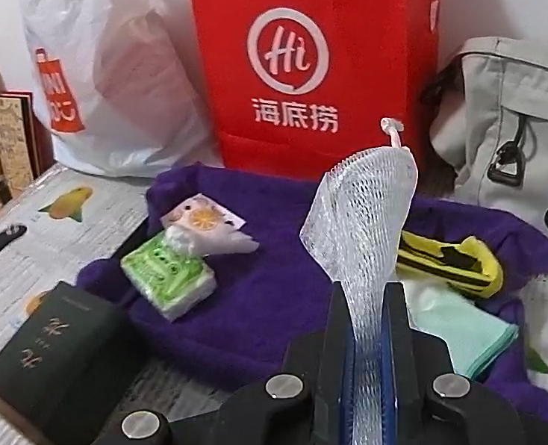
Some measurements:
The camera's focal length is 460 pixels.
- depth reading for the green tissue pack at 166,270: 37.7 cm
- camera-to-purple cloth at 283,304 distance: 37.4 cm
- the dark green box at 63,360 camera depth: 28.0 cm
